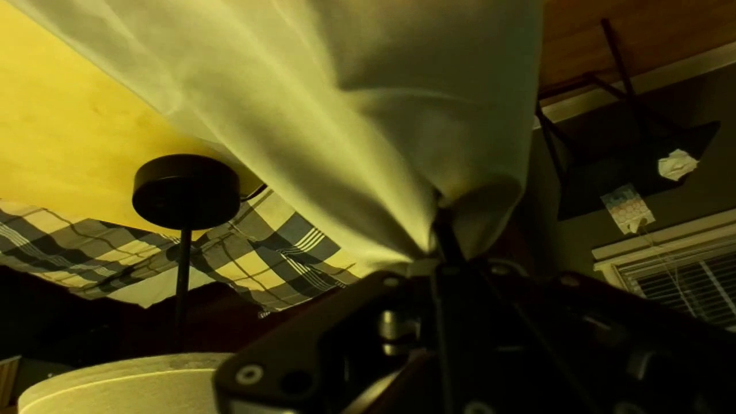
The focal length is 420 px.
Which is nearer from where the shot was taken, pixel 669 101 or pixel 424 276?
pixel 424 276

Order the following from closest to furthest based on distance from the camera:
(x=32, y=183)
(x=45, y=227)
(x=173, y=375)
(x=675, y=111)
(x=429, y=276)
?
(x=429, y=276)
(x=173, y=375)
(x=32, y=183)
(x=45, y=227)
(x=675, y=111)

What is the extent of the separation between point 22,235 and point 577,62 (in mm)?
2086

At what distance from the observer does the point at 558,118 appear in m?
2.005

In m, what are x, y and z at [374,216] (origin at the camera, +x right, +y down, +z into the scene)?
(0.001, 0.003, 0.167)

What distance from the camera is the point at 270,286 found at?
1451mm

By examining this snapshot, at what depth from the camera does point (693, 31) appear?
5.857ft

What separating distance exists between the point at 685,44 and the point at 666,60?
8.7 cm

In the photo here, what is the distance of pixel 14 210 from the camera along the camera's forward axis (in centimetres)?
108.8

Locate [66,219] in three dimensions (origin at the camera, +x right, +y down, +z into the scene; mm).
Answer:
(-818, 29, 1137)

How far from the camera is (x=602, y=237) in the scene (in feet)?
5.032

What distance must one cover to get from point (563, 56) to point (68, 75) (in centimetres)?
185.9

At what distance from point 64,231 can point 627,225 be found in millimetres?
1729

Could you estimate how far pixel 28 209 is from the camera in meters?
1.090

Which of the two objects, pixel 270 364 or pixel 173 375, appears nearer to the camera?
pixel 270 364

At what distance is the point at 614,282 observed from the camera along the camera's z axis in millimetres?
1453

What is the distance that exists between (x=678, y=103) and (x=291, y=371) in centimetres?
230.5

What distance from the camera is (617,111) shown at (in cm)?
192.4

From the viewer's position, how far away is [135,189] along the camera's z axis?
0.474 meters

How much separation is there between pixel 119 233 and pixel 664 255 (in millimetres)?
1745

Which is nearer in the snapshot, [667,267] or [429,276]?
[429,276]

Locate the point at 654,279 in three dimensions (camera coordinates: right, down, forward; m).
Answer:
(0.954, 0.238, 1.422)

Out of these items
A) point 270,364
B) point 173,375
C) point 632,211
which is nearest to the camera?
point 270,364
